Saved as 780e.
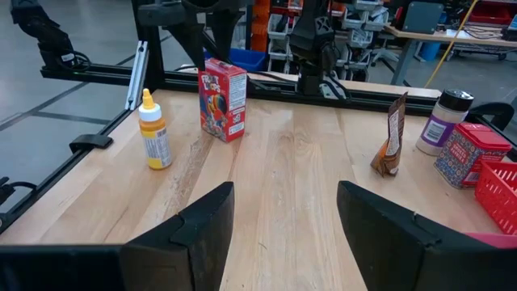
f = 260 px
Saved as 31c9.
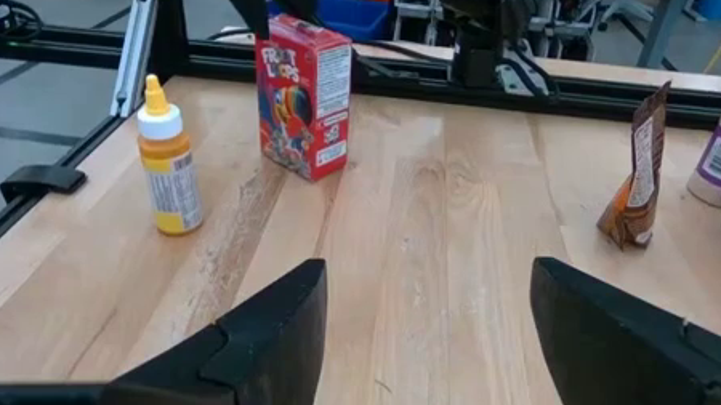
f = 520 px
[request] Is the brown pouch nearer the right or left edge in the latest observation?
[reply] right
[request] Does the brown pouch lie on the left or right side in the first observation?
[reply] right
